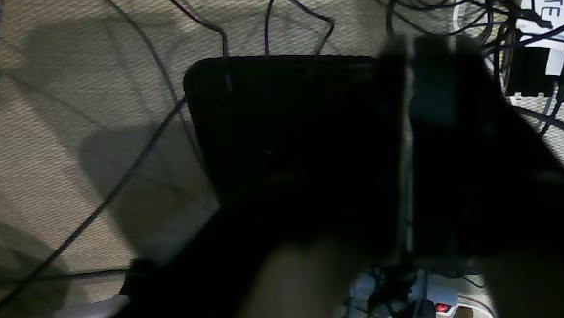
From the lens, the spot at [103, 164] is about 97.1 centimetres away.
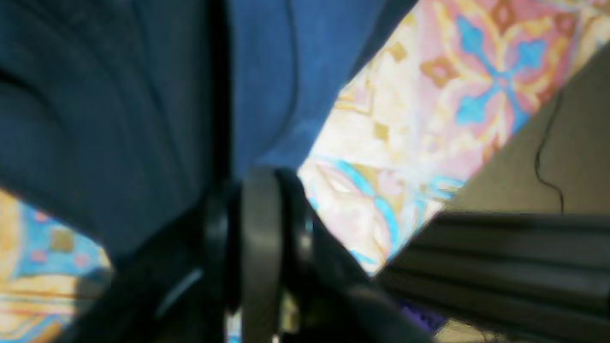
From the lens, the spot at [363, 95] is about 19.4 centimetres away.
